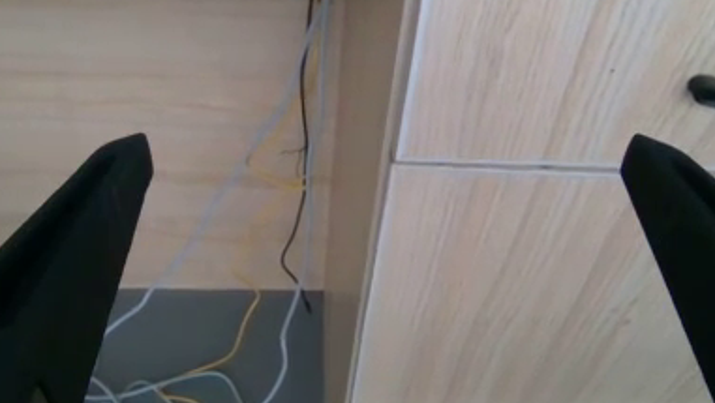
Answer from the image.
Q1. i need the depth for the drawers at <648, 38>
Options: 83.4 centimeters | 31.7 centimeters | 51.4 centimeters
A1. 31.7 centimeters

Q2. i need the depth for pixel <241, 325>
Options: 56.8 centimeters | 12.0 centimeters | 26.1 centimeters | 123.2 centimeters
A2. 123.2 centimeters

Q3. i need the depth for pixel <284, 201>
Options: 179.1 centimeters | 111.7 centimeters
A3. 111.7 centimeters

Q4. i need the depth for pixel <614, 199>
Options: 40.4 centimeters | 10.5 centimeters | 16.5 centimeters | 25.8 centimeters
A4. 40.4 centimeters

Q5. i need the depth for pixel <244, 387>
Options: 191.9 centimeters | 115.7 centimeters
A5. 115.7 centimeters

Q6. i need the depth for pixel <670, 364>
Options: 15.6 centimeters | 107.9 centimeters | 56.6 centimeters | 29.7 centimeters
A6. 56.6 centimeters

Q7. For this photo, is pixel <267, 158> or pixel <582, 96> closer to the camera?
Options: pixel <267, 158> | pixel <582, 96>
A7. pixel <582, 96>

